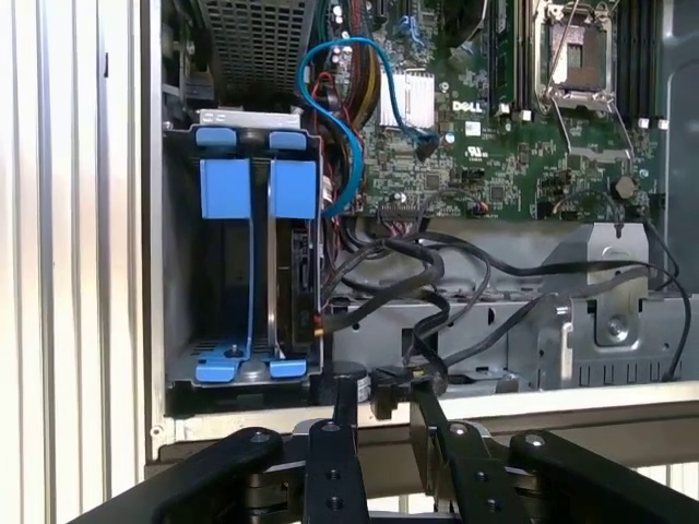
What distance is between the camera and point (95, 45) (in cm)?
32.0

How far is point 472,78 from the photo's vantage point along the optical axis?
359 mm

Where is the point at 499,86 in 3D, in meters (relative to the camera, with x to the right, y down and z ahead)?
(0.124, -0.148, 0.352)

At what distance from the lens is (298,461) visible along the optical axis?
0.355 feet

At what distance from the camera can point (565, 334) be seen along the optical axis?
22.3 centimetres

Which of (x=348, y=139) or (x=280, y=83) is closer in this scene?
(x=348, y=139)

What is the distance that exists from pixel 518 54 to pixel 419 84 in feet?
0.278

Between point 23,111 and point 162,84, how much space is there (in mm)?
205

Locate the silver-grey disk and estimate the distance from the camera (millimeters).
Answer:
(252, 370), 205 millimeters

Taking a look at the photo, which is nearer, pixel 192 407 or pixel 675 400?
pixel 192 407

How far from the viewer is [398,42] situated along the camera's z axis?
344 mm

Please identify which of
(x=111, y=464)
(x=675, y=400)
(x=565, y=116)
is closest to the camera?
(x=675, y=400)

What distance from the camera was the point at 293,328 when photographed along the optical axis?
0.661 ft

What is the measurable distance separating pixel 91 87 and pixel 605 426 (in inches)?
15.86

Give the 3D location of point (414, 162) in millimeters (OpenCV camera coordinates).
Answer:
(53, -86, 350)

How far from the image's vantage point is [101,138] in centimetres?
32.2

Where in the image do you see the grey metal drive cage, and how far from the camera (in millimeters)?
[180, 262], 226 millimeters

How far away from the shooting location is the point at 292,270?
0.203 m

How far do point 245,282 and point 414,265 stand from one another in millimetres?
139
